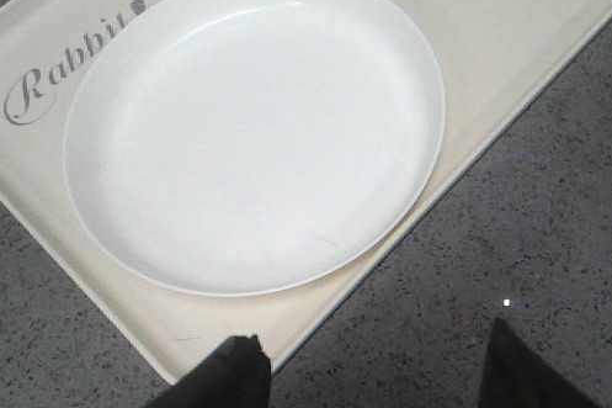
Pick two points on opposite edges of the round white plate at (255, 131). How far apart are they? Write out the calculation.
True span ≈ 18.1 cm
Edges: (65, 134), (441, 134)
Span in the image = 441 − 65 = 376 px
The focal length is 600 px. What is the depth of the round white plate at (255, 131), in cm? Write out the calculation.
Depth = focal length × true span ÷ span in the image = 600 × 18.1 ÷ 376 = 28.9 cm
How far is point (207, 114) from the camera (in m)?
0.314
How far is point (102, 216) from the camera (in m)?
0.283
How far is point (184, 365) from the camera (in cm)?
26.3
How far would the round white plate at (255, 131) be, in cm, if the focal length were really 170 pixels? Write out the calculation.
Depth = focal length × true span ÷ span in the image = 170 × 18.1 ÷ 376 = 8.2 cm
